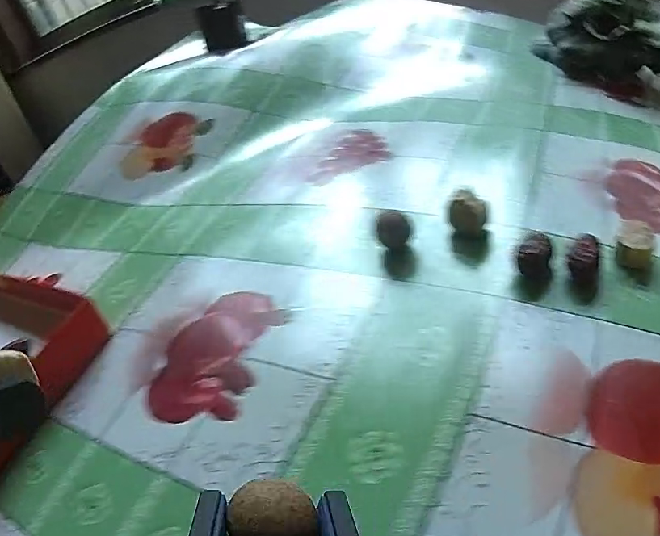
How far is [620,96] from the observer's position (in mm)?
403

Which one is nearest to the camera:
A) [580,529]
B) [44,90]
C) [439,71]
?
[580,529]

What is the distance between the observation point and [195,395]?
0.224 m

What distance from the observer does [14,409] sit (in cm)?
13.8

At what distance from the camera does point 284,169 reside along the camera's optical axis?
0.385 m

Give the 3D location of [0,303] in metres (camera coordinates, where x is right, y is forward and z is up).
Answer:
(-0.260, 0.335, -0.016)

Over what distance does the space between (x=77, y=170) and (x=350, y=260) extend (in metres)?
0.332

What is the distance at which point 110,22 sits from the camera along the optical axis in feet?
5.020

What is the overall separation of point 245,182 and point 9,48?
204.5 cm

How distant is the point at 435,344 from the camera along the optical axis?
8.60 inches

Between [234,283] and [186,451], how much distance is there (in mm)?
112

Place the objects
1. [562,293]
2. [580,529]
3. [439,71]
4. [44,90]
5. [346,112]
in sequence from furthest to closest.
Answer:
[44,90] > [439,71] > [346,112] > [562,293] > [580,529]

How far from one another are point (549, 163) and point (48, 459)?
360 millimetres

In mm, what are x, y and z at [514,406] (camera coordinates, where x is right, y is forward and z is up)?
(75, 185, -52)

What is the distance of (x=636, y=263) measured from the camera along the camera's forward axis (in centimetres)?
22.8

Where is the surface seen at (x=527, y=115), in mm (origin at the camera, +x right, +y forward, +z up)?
(165, 384, 134)

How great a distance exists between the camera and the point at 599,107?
1.266 ft

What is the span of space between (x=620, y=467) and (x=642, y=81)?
0.455 m

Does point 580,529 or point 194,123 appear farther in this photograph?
point 194,123

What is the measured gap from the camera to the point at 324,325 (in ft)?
0.796

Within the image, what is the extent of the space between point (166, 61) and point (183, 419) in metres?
0.519

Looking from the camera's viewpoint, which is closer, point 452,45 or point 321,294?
point 321,294

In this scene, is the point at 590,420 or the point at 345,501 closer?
the point at 345,501
